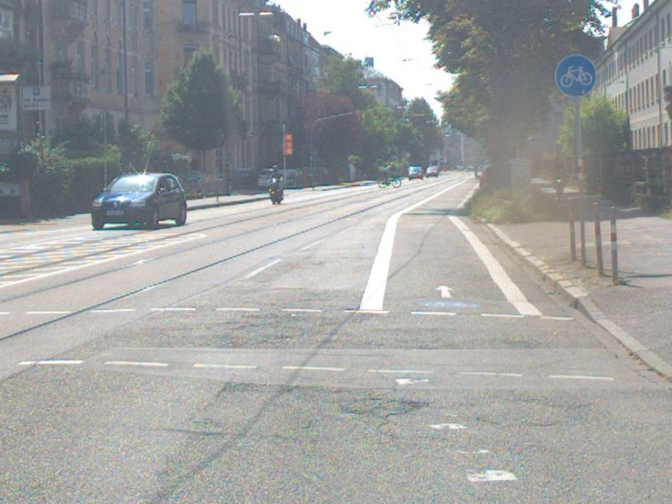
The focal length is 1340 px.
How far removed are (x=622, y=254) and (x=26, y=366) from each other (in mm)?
11669

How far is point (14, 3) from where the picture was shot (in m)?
61.4

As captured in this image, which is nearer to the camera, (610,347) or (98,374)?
(98,374)

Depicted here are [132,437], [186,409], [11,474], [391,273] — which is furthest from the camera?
[391,273]

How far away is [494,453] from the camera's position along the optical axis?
7552 millimetres

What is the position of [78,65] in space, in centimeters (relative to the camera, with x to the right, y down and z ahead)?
(-1382, -957, 7180)

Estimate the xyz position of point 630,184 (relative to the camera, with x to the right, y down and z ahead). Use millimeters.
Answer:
(8727, -1896, 39269)

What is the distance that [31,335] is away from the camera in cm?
1314

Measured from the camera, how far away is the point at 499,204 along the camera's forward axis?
1381 inches

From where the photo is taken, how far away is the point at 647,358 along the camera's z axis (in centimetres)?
1126

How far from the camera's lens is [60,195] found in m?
47.9

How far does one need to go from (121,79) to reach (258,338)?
226 ft

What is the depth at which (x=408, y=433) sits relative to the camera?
8.01 metres

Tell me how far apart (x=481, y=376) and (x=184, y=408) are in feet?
8.08

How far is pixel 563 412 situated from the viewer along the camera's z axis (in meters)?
8.73

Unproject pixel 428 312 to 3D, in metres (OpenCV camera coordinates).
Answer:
(1.00, 0.62, 14.41)

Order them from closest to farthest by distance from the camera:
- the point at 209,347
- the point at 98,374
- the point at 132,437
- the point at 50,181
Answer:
the point at 132,437, the point at 98,374, the point at 209,347, the point at 50,181

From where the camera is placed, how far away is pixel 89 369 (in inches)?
414

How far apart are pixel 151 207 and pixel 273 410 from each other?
28.6 meters

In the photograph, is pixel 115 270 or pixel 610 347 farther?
pixel 115 270

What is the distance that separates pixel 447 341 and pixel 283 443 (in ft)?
15.0

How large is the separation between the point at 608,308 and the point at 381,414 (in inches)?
252

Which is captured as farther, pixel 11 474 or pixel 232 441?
pixel 232 441
